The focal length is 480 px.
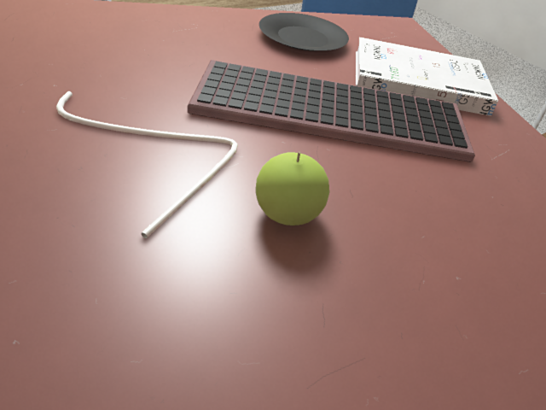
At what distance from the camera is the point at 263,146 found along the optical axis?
567 mm

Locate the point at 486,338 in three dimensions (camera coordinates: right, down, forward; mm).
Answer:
(179, 112, 395)

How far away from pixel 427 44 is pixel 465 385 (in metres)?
0.689

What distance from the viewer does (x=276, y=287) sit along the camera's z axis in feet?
1.351

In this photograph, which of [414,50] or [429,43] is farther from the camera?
[429,43]

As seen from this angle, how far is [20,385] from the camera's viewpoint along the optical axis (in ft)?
1.077

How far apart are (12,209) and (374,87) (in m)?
0.484

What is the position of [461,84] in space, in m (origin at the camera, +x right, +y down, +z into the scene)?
(0.282, -0.180, 0.707)

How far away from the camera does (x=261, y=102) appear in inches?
23.94

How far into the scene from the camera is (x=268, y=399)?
33.7 cm

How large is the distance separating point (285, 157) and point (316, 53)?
0.398m

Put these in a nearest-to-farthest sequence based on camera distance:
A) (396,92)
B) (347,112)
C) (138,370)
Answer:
1. (138,370)
2. (347,112)
3. (396,92)

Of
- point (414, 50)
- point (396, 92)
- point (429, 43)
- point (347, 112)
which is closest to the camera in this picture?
point (347, 112)

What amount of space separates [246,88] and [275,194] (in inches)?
9.74

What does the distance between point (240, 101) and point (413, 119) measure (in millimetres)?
226

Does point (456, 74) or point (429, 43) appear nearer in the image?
point (456, 74)

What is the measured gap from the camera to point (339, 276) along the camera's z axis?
429 mm

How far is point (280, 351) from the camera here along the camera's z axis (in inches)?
14.41

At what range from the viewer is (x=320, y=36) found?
82.9 cm

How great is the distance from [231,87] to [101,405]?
0.418 m

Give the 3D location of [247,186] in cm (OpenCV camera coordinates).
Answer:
(-2.6, -1.9, 50.8)

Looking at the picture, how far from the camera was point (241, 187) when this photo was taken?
50.6 centimetres
